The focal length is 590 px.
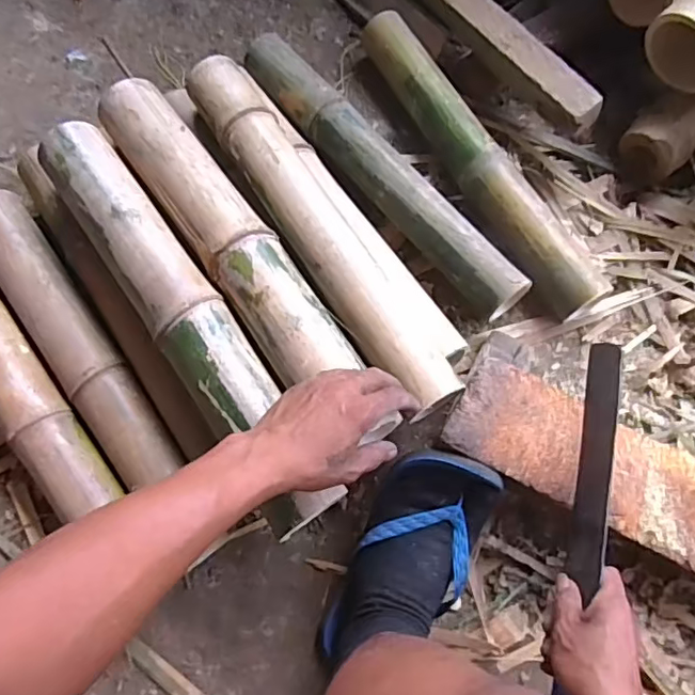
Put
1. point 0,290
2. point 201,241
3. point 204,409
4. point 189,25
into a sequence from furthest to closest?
point 189,25, point 0,290, point 201,241, point 204,409

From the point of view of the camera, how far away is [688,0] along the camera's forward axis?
704 millimetres

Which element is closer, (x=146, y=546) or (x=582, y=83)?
(x=146, y=546)

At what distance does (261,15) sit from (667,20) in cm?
57.2

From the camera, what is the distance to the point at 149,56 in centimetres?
87.2

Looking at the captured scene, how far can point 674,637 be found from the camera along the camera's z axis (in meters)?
0.59

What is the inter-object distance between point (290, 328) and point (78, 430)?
25.6 centimetres

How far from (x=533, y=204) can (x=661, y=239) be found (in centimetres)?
18.3

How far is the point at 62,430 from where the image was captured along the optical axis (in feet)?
2.01

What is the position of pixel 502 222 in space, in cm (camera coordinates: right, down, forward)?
(19.0, -15.3, 72.4)

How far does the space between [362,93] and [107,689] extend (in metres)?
0.80

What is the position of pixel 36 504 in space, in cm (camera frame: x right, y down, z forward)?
(-33.8, 17.1, 65.3)

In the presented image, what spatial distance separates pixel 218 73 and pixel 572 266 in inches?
18.44

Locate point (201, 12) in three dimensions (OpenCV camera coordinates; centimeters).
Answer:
(-22.3, -51.2, 90.6)

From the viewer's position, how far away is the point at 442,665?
277mm

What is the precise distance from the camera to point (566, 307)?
685 mm

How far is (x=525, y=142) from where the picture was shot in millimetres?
816

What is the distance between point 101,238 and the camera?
2.048ft

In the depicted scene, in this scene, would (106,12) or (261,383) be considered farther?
(106,12)

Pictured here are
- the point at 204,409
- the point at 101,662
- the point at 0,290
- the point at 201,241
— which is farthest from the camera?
the point at 0,290

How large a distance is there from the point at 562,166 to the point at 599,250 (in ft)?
0.46

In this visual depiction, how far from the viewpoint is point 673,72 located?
0.74 meters

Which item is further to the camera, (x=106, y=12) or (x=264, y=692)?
(x=106, y=12)
